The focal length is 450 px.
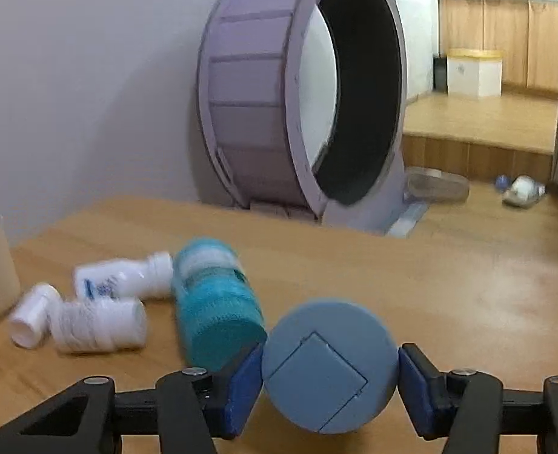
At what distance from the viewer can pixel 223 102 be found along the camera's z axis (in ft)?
3.661

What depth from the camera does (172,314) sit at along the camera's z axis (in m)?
0.304

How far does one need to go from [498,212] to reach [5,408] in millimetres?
1690

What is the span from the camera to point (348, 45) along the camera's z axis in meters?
1.608

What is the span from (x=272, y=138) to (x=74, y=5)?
590 mm

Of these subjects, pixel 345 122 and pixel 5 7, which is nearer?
pixel 5 7

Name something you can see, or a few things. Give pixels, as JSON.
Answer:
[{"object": "large purple pet exercise wheel", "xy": [306, 95]}]

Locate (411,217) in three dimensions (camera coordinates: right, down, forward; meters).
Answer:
(0.477, -0.035, 1.595)

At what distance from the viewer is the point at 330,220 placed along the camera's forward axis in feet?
4.088

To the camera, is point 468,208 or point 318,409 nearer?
point 318,409

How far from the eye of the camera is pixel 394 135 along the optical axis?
1.613 meters

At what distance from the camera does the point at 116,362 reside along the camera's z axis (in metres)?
0.262

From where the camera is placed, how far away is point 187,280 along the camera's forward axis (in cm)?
26.2

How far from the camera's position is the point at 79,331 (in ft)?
0.842

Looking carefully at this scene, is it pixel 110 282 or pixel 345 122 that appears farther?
pixel 345 122

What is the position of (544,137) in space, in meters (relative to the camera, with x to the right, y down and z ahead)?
(1.268, -0.449, 1.890)

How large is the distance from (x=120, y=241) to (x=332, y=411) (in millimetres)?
337

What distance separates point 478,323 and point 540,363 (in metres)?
0.050
